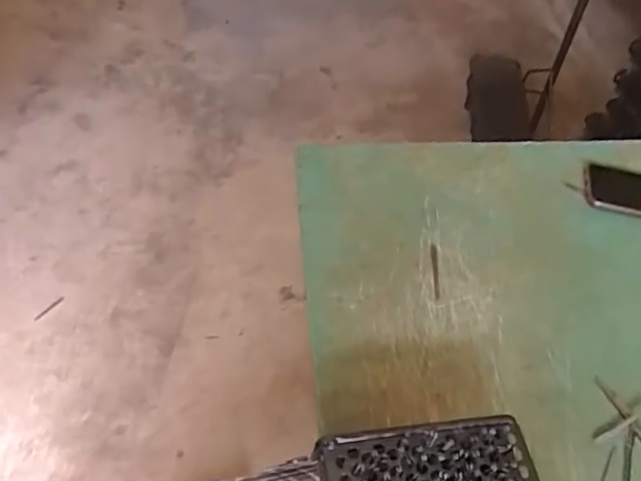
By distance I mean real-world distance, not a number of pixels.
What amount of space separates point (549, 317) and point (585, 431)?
0.12m

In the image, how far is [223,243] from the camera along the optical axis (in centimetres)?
139.4

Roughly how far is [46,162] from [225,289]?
2.231 ft

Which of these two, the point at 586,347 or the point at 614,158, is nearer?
the point at 586,347

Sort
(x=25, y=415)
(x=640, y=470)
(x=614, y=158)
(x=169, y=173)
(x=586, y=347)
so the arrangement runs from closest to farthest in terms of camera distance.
(x=640, y=470) < (x=586, y=347) < (x=614, y=158) < (x=25, y=415) < (x=169, y=173)

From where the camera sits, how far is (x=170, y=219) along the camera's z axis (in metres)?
1.43

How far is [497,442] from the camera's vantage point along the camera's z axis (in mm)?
389

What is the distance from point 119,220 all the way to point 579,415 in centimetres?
123.1

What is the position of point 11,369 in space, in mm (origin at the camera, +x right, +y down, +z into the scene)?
(-623, 261, 1186)

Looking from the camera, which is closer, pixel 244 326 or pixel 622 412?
pixel 622 412

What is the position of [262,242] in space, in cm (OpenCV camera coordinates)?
(-13.9, 0.5, 138.7)

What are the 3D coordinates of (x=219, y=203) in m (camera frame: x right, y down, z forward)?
(-0.256, -0.093, 1.462)

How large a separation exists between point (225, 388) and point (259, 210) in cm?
47.5

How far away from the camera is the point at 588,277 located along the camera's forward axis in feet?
1.93

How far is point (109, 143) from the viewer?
1612 millimetres

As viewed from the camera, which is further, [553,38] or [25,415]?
[553,38]

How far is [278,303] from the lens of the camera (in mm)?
1272

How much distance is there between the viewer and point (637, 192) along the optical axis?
2.193 ft

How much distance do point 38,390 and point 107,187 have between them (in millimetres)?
581

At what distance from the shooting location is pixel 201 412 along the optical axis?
1.13 metres

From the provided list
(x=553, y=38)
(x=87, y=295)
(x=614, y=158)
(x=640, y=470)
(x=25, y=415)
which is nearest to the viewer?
(x=640, y=470)

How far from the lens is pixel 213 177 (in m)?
1.59

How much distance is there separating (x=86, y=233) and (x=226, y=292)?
0.39 metres
